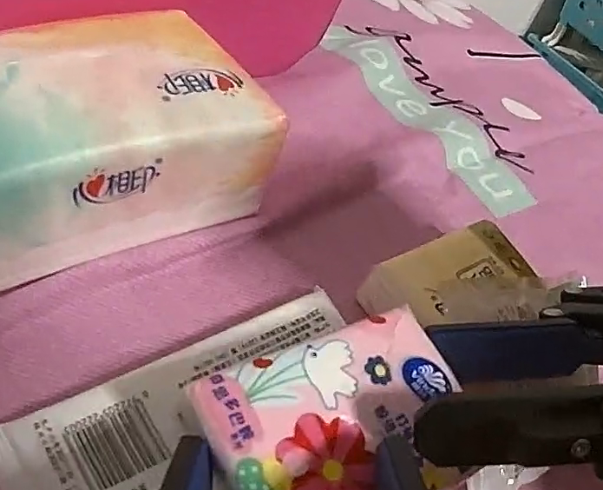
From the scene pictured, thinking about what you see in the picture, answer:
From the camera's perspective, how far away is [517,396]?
11.1 cm

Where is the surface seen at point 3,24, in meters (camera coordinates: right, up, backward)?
(-0.110, 0.087, -0.166)

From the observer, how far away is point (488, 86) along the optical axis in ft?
1.268

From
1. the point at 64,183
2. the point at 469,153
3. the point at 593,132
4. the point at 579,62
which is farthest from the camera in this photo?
the point at 579,62

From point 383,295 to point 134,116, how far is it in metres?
0.103

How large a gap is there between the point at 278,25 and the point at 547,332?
19.7 cm

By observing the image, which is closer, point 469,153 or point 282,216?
point 282,216

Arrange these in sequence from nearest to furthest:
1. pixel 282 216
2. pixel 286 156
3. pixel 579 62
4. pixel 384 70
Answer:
pixel 282 216, pixel 286 156, pixel 384 70, pixel 579 62

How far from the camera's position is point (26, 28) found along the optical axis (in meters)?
0.167

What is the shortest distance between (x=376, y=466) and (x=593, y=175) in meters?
0.336

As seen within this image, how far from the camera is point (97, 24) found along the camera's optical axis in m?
0.179

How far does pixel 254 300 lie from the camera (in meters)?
0.188

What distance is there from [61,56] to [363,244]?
0.140 m

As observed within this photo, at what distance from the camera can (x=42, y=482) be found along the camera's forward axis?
0.397 feet

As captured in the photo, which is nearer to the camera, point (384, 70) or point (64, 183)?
point (64, 183)

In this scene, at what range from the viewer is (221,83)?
173 millimetres

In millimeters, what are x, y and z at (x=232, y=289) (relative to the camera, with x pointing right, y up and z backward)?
(-24, -16, -188)

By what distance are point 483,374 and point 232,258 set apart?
0.098m

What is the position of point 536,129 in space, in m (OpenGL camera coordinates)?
(0.175, 0.091, -0.369)

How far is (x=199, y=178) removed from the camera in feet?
0.566

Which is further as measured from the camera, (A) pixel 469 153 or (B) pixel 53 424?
(A) pixel 469 153

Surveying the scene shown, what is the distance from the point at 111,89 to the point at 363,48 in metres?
0.220

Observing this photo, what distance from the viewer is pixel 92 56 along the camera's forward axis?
0.526 ft
